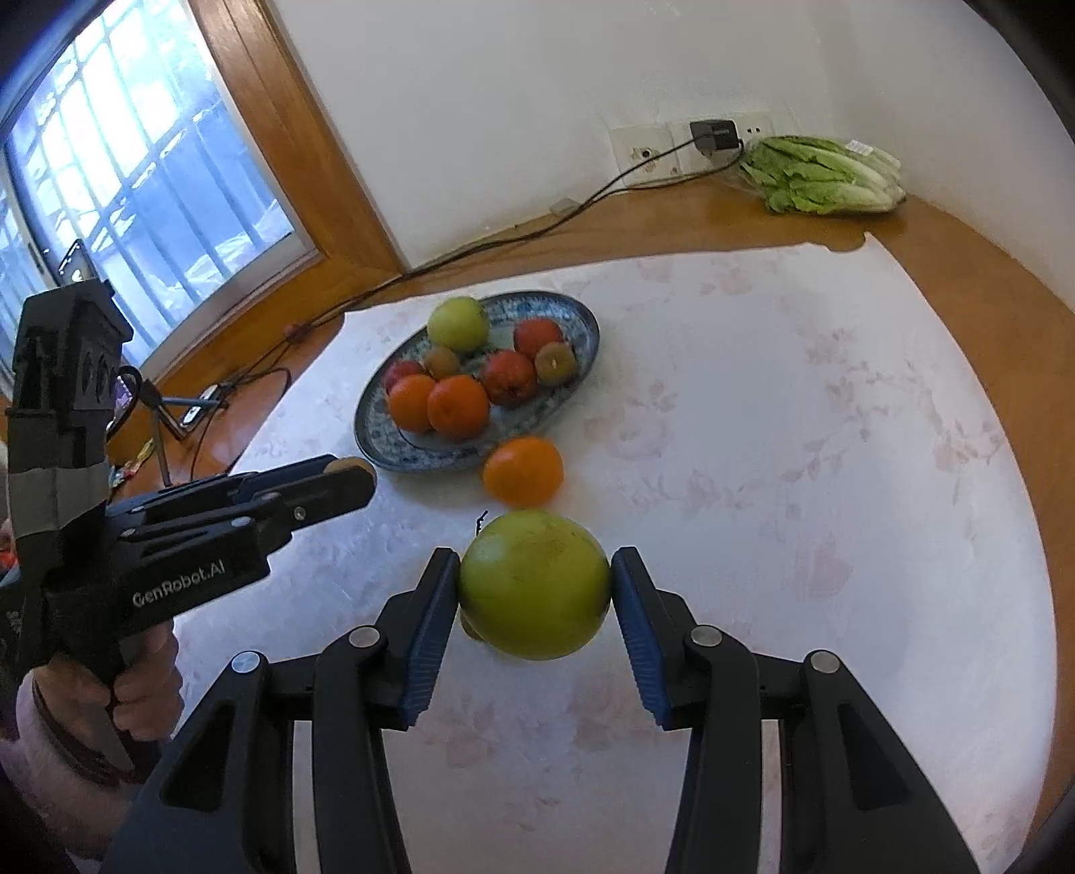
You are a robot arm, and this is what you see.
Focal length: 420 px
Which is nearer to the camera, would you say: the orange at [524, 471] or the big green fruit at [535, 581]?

the big green fruit

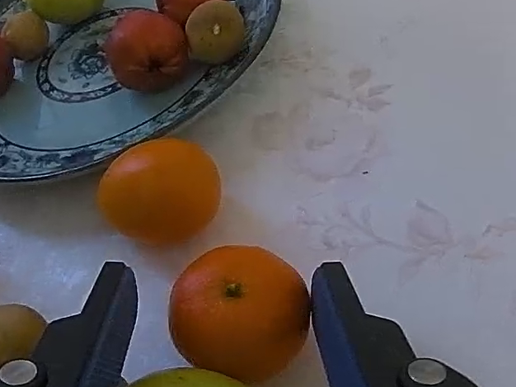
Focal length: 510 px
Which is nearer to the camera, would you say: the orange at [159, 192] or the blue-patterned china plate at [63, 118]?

the orange

